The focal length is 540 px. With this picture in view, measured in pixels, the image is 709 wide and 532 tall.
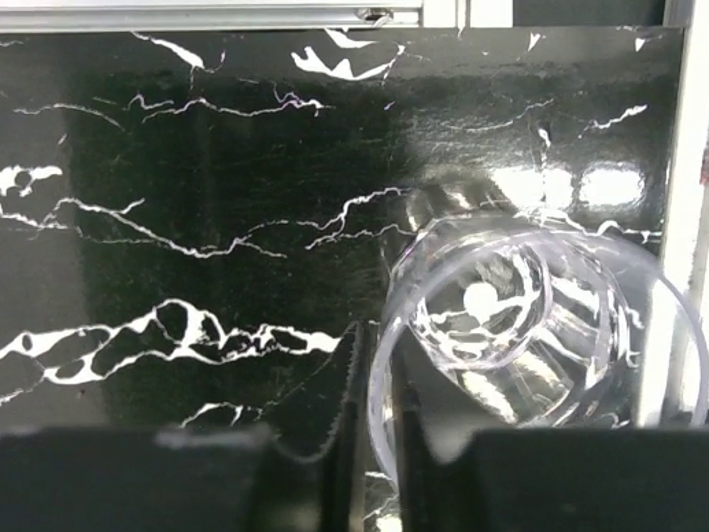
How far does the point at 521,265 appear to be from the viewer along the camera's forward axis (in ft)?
0.648

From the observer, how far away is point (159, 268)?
0.216m

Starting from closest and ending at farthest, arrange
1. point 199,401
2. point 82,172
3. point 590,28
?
point 590,28, point 82,172, point 199,401

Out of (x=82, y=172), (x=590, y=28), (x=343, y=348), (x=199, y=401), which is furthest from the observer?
(x=199, y=401)

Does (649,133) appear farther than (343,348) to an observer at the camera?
Yes

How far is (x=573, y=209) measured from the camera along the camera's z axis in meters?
0.203

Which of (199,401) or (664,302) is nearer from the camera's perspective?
(664,302)

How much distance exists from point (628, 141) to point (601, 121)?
0.044ft

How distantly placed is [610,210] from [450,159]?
66 mm

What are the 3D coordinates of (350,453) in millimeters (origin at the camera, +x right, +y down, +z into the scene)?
(-1, 33, 94)

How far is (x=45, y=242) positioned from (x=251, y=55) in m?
0.108

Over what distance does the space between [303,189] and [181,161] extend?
0.153 ft

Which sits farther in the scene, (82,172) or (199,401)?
(199,401)

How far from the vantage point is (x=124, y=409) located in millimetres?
232

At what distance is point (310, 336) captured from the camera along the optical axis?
0.220m

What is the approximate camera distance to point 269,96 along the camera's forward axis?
0.647 feet

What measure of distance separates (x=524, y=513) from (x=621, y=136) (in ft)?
0.652

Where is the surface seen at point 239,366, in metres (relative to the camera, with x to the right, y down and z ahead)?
(-0.047, 0.042, 0.225)

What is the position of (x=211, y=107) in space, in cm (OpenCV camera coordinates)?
(-5.2, -5.8, 19.9)

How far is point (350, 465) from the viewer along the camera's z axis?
0.311ft

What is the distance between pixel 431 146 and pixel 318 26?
5.8 cm

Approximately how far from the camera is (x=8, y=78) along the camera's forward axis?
0.655ft

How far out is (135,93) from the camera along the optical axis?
0.652 ft
